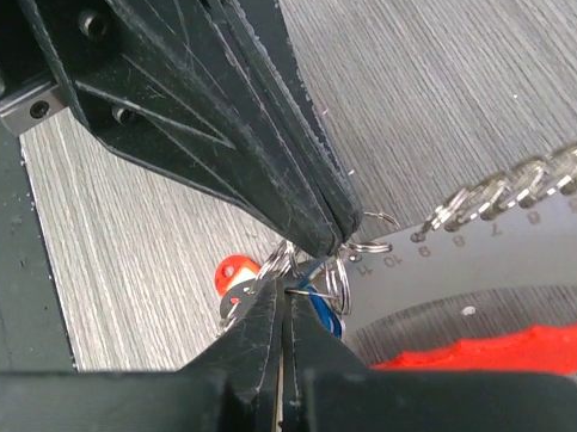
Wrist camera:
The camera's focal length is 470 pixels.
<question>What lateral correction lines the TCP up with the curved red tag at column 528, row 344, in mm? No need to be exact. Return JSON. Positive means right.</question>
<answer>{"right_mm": 91}</answer>
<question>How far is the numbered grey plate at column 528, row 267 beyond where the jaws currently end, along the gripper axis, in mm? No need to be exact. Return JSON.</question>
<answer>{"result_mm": 19}</answer>
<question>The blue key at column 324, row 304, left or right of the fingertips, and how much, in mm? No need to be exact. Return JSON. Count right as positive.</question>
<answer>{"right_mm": 13}</answer>
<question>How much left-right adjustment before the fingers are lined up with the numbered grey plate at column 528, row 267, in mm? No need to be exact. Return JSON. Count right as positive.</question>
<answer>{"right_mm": 88}</answer>
